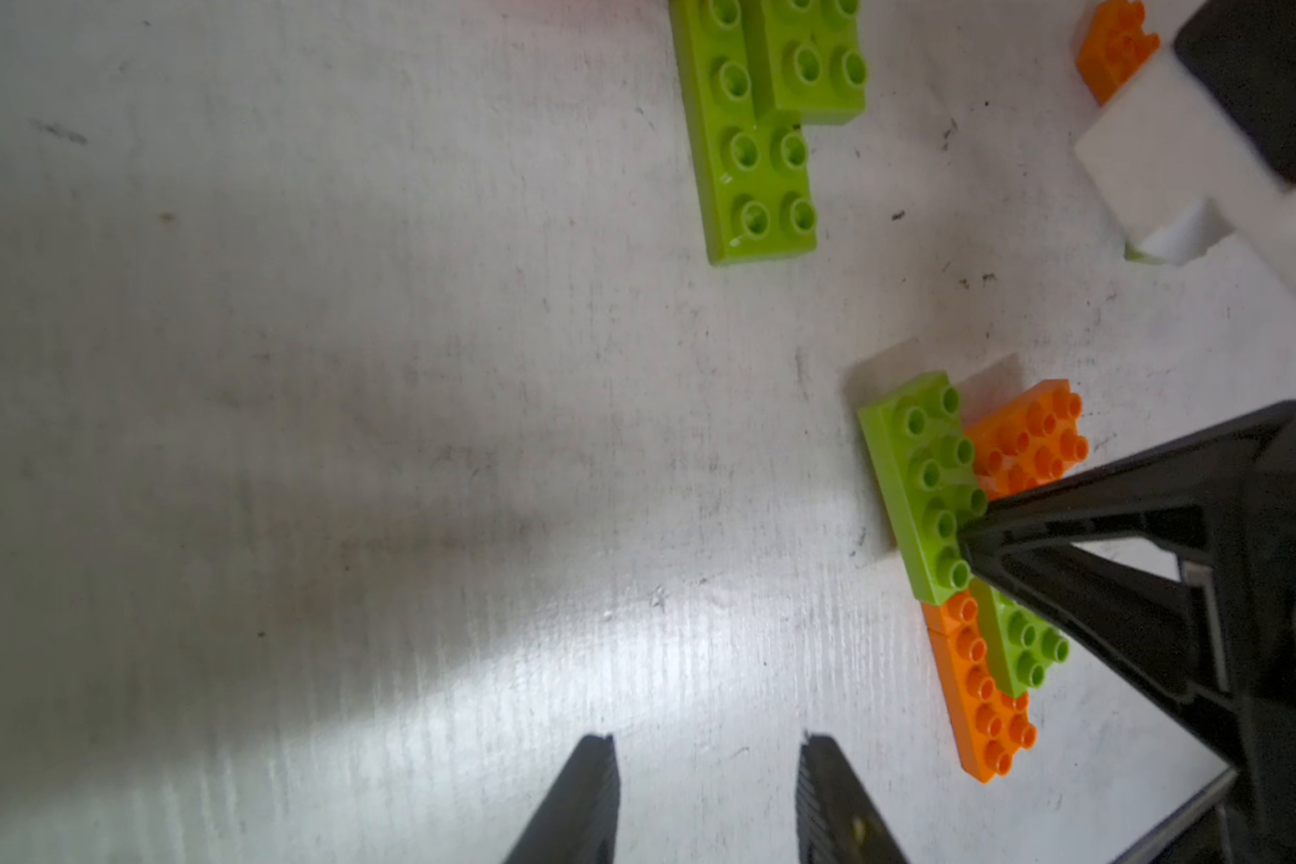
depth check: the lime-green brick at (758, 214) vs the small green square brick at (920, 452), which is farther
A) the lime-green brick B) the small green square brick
B) the small green square brick
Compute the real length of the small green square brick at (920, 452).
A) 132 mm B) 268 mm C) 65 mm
C) 65 mm
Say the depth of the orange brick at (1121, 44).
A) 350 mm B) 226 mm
B) 226 mm
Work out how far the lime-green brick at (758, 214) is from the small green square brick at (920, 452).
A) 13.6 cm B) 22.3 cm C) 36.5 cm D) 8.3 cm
D) 8.3 cm
